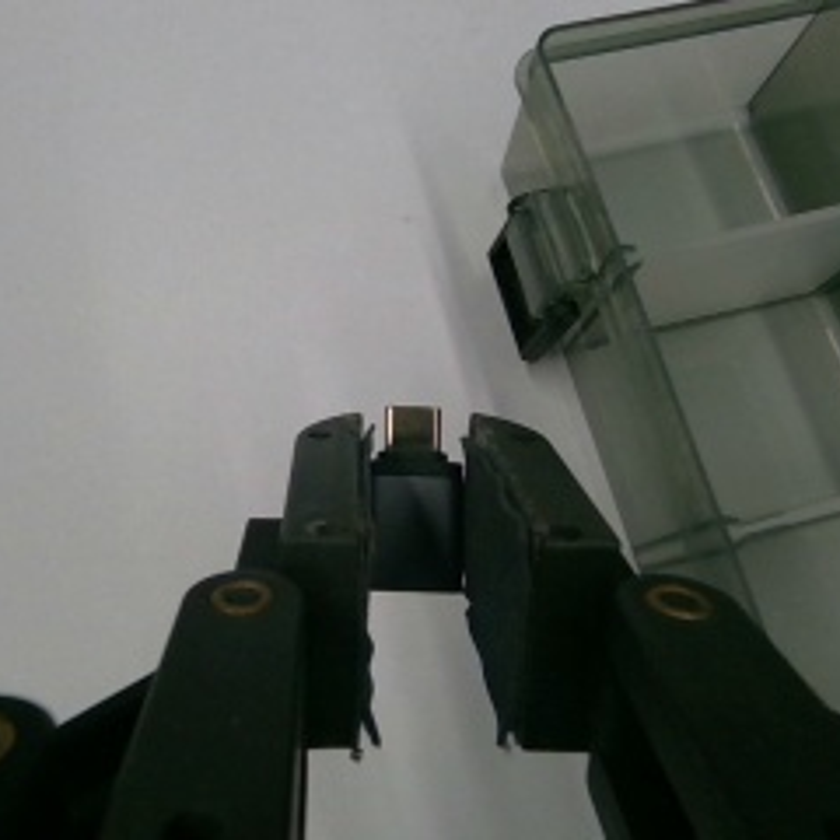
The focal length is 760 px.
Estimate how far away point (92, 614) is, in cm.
15.6
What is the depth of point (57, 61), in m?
0.195
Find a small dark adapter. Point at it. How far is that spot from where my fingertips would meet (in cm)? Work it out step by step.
Where the fingertips would meet: at (398, 464), depth ≈ 11.2 cm
Small dark adapter: at (414, 474), depth ≈ 9.0 cm
Ahead = object depth − fingertip depth = 9.0 − 11.2 = -2.2 cm
Right of the fingertips ≈ 0.0 cm
Down from the fingertips ≈ 0.0 cm
Straight-line distance = √(ahead² + right² + down²) = √((-2.2)² + 0.0² + 0.0²) = 2.2 cm
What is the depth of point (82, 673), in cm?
15.3
